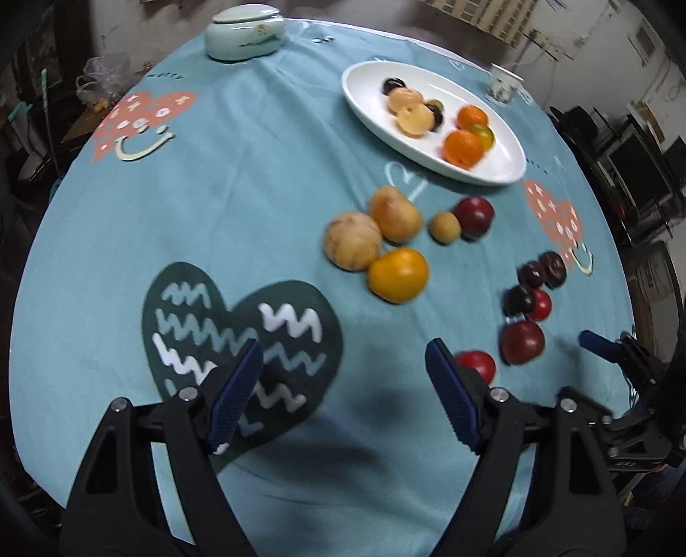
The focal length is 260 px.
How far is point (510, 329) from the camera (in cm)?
18.3
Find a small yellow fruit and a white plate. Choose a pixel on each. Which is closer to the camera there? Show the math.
Small yellow fruit: pixel (444, 227), depth ≈ 20.3 cm
White plate: pixel (503, 165), depth ≈ 27.5 cm
Depths: 20.3 < 27.5
Closer to the camera: small yellow fruit
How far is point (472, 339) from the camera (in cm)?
18.8
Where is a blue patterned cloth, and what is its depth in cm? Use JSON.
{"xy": [268, 153], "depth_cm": 21.6}
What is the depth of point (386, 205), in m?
0.179
